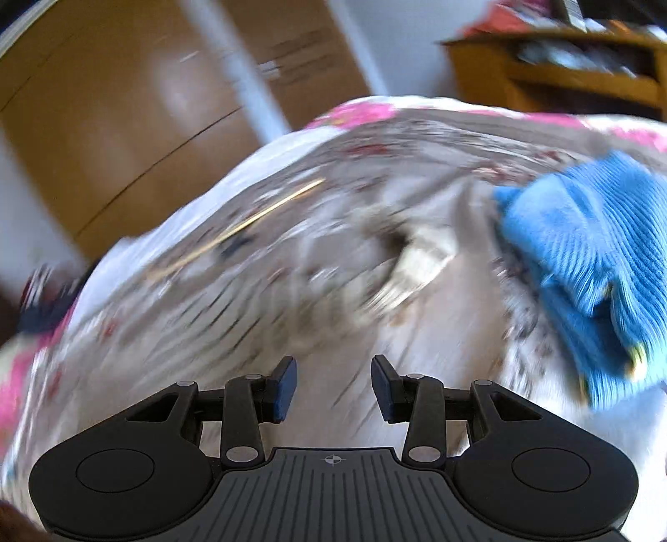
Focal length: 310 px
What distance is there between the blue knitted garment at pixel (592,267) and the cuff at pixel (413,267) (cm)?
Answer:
14.4 cm
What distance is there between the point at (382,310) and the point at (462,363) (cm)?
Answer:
8.9 cm
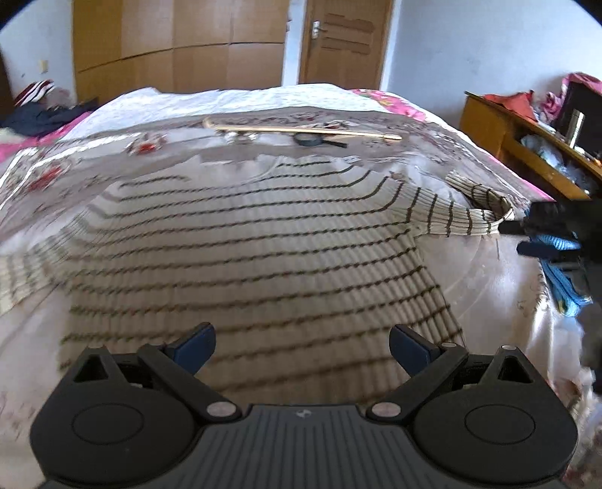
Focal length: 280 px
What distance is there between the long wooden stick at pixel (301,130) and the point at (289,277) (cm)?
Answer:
45.8 cm
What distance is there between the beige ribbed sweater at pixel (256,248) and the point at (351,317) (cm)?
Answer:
12.0 cm
